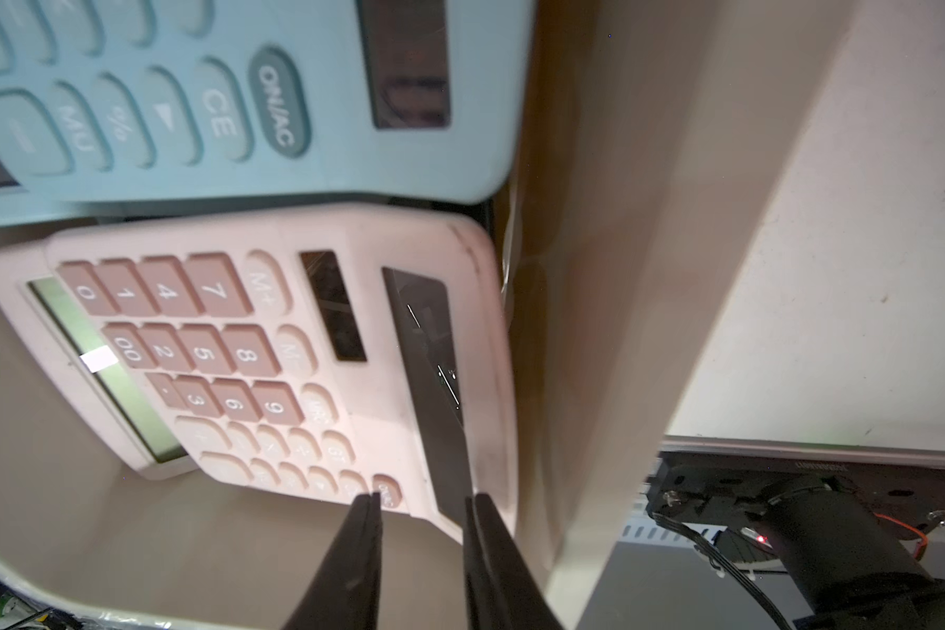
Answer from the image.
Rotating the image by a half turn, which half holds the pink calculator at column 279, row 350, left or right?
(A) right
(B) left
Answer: (A)
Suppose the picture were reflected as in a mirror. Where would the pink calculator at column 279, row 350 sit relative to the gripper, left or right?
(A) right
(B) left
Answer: (A)
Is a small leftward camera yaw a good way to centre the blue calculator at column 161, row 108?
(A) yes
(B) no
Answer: (A)
